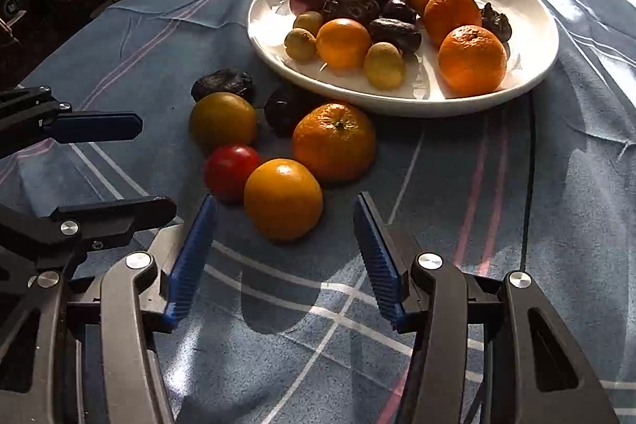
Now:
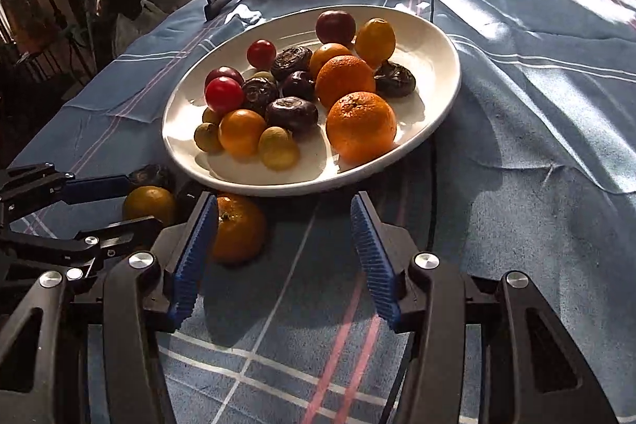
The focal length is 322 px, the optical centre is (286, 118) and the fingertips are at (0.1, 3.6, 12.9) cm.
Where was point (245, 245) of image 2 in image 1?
[356, 160]
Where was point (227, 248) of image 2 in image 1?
[341, 160]
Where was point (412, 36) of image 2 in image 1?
out of view
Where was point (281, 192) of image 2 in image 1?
[393, 110]
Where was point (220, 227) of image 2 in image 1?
[331, 138]
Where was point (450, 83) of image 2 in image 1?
[549, 41]
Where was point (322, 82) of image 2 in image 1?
[436, 8]
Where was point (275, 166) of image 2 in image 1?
[380, 84]
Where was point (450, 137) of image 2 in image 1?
[543, 93]
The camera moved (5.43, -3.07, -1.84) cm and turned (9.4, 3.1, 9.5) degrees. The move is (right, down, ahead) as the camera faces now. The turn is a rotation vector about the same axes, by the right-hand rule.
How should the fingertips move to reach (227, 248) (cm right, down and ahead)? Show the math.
Same point in image 1: (341, 160)
Lens distortion: small
With the camera's turn undone = (341, 160) rotated by (-9.4, -3.1, -9.5) degrees = (336, 206)
Parallax in x = 336 - 227 = 109 px
Pixels from centre = 336 - 286 = 50 px
Depth = (focal length * move right - pixels from centre * move ahead) / parallax = (322 * 5.43 - 50 * (-1.84)) / 109 = (1748.46 - (-92)) / 109 = 1840.46 / 109 = 16.9 cm
Right of the camera ≈ -3.3 cm
Down from the camera ≈ 7.3 cm
From the fingertips = (right, down, depth) - fingertips = (-3.3, 7.3, 16.9) - (0.1, 3.6, 12.9) = (-3.4, 3.7, 4.0) cm
Would closing now pinch that exact spot? no
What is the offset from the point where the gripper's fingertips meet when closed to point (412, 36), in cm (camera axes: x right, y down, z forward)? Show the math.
Same point in image 1: out of view, so can't triangulate
Estimated depth ≈ 28.4 cm
Right of the camera ≈ 12.0 cm
Down from the camera ≈ -7.8 cm
From the fingertips = (right, down, depth) - fingertips = (12.0, -7.8, 28.4) - (0.1, 3.6, 12.9) = (11.9, -11.4, 15.5) cm
Would closing now pinch that exact spot? no
